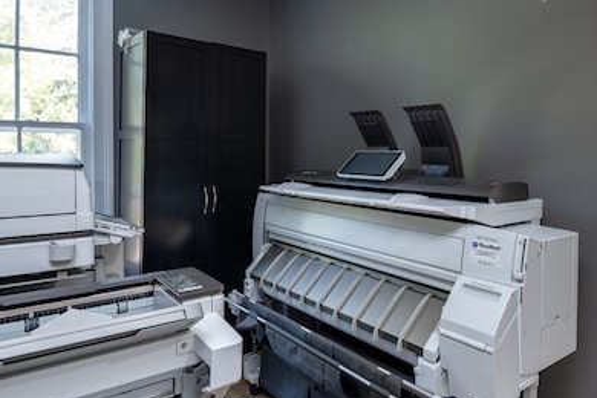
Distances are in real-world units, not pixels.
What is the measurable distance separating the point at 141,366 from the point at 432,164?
1.54 m

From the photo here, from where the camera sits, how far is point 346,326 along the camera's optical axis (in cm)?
198

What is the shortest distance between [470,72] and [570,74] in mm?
460

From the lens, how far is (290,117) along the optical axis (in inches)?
137

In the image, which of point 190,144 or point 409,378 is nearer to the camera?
point 409,378

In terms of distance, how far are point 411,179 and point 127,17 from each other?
227cm

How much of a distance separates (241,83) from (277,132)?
71 cm

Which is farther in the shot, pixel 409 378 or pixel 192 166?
pixel 192 166

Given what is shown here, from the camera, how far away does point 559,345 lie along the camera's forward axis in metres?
1.70

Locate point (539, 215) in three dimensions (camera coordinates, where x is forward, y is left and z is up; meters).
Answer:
(1.88, -0.99, -0.06)

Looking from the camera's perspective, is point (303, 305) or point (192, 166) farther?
point (192, 166)

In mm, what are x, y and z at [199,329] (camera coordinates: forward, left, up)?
(1135, 252, -327)

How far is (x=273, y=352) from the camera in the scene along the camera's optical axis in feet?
8.04

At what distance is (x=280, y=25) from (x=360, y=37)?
0.97 metres

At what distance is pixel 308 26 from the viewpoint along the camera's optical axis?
3.25 meters

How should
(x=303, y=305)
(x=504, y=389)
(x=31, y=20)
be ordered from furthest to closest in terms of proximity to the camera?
(x=31, y=20), (x=303, y=305), (x=504, y=389)

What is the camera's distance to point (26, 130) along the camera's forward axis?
2692 mm

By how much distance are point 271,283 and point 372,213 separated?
0.76m

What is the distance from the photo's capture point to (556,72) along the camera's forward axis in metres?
1.92

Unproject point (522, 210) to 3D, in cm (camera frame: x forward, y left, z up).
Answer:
(178, -88, -4)

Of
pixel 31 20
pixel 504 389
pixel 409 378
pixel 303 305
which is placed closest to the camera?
pixel 504 389

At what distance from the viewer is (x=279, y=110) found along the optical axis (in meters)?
3.59

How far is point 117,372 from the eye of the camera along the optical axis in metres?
1.05
